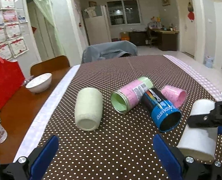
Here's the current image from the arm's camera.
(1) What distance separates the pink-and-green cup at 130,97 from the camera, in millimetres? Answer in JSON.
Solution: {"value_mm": 301}
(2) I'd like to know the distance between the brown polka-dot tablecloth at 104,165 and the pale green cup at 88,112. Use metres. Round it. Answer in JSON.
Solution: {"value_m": 0.13}
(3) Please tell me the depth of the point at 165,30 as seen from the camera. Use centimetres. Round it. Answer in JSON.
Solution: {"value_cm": 356}
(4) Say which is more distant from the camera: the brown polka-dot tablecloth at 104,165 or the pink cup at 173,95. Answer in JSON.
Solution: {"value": "pink cup"}
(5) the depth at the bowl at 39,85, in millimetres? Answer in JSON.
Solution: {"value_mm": 522}
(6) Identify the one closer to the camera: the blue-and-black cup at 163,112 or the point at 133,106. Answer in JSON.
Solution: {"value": "blue-and-black cup at 163,112"}
